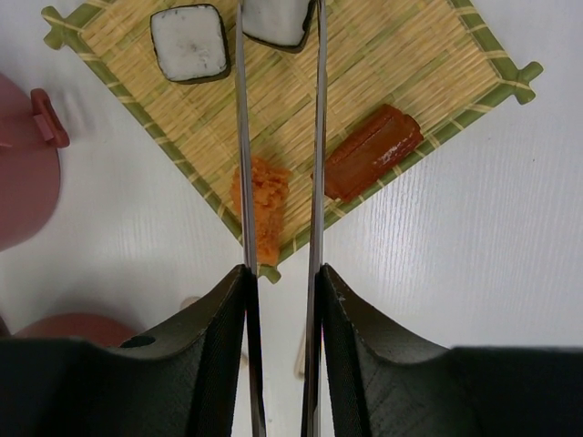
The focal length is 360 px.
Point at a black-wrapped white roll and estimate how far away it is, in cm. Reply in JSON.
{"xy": [273, 18], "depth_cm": 20.9}
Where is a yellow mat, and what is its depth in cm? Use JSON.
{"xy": [392, 64], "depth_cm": 23.1}
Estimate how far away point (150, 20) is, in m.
0.210
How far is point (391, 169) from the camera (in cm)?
24.4
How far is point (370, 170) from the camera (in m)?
0.235
